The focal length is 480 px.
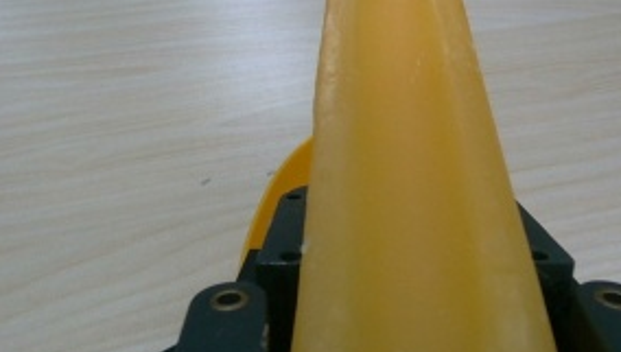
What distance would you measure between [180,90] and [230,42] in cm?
4.8

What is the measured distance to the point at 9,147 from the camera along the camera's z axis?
245 mm

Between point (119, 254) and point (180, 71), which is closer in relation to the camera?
point (119, 254)

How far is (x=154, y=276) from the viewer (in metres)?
0.20

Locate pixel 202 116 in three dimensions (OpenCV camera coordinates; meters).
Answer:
(-0.055, -0.030, 0.253)

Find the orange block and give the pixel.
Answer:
[420, 197]

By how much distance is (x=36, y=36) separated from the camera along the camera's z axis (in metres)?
0.30

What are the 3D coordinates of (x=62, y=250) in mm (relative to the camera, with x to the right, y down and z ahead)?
(-102, 31, 206)

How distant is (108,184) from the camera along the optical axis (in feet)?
0.75

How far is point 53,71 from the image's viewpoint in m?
0.28

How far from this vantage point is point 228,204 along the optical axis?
0.712 ft

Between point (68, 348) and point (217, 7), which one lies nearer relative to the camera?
point (68, 348)

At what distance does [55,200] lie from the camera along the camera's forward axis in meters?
0.22

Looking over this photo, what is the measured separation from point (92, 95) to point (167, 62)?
0.04 m

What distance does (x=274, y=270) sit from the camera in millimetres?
82

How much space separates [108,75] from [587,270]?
262 millimetres

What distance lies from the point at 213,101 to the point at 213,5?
0.303ft

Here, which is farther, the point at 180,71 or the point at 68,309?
the point at 180,71
